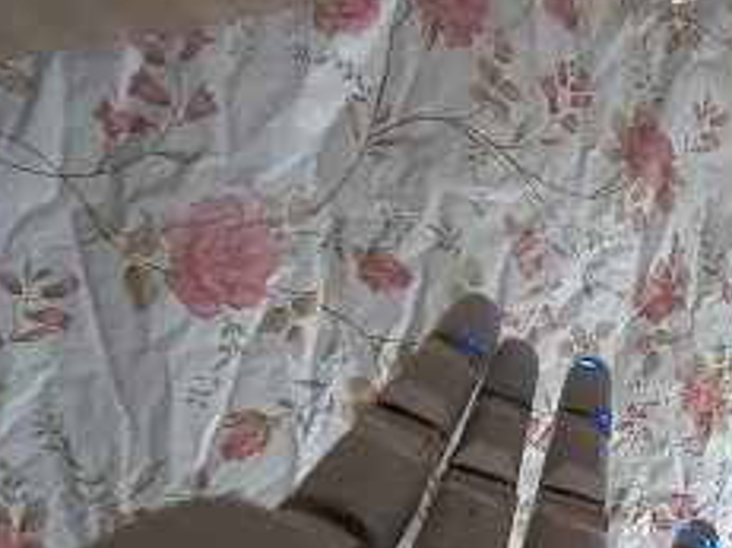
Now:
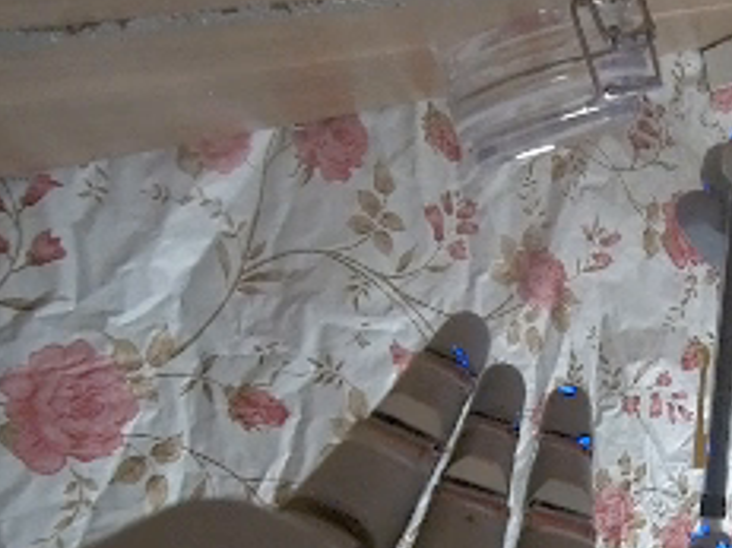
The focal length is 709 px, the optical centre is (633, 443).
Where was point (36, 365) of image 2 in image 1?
[195, 216]
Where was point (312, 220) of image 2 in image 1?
[435, 85]
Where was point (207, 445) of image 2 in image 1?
[339, 302]
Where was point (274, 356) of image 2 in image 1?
[398, 221]
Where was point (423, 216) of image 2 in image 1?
[538, 87]
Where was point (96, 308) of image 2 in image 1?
[245, 164]
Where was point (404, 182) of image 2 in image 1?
[522, 50]
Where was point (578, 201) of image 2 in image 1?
[690, 76]
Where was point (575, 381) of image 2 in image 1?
[676, 265]
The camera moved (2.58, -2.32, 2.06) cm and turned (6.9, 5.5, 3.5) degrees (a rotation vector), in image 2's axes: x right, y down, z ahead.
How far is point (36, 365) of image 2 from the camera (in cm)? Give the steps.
Match in image 1: (195, 216)
Lens distortion: small, but non-square pixels can throw off triangulation
Estimated depth ≈ 48.4 cm
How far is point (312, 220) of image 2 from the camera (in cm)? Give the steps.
Match in image 1: (435, 85)
Lens distortion: small, but non-square pixels can throw off triangulation
Estimated depth ≈ 58.1 cm
